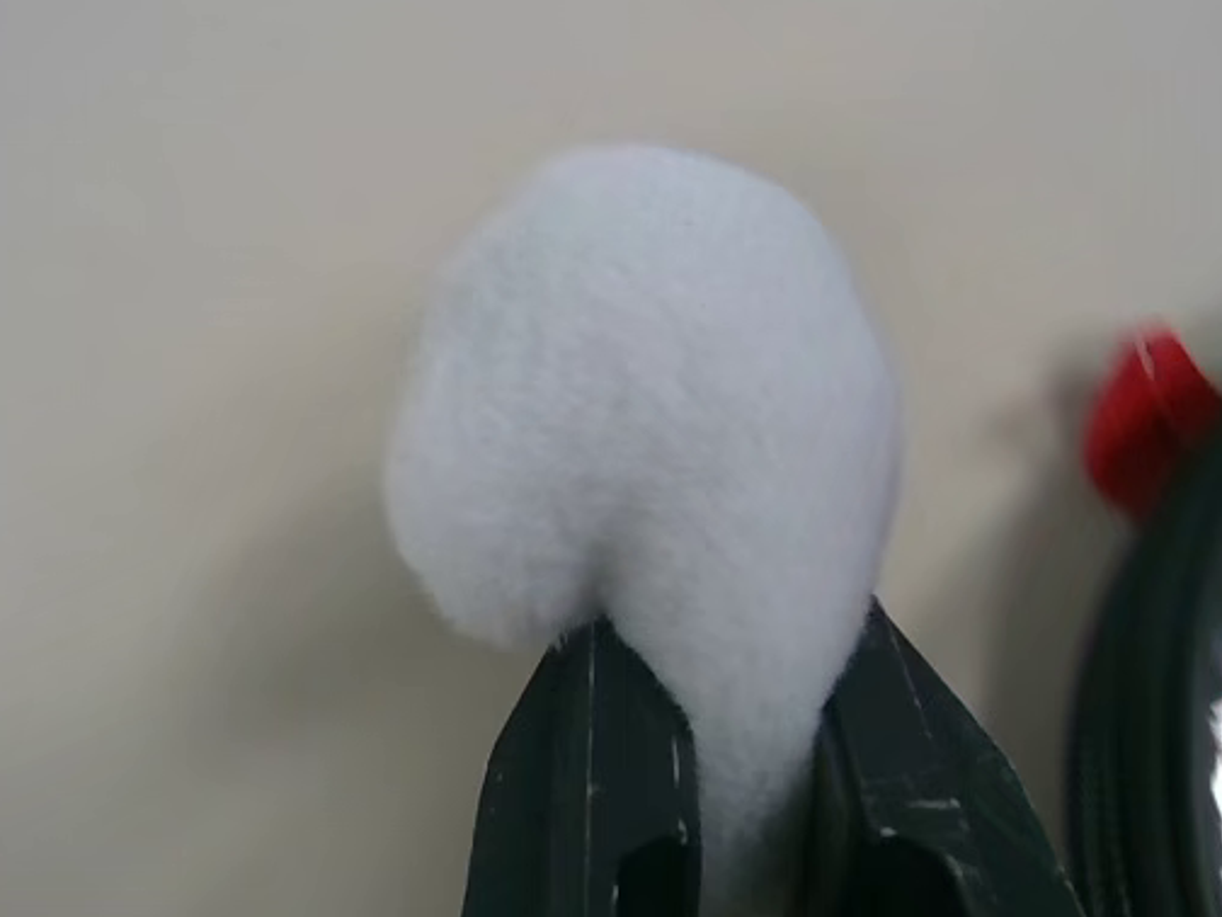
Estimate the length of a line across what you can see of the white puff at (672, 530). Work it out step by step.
Physical size ≈ 3.9 cm
Edges: (391, 452), (872, 586)
Apparent size = sqrt((872 - 391)^2 + (586 - 452)^2) = 499 px
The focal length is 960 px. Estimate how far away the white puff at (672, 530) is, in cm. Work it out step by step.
Distance from the camera = focal length * physical size / apparent size = 960 * 3.9 / 499 = 7.5 cm
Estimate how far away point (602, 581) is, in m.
0.073
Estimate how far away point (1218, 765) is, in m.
0.110
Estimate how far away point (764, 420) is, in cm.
6.8
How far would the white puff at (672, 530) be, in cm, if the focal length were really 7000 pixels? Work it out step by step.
Distance from the camera = focal length * physical size / apparent size = 7000 * 3.9 / 499 = 54.7 cm
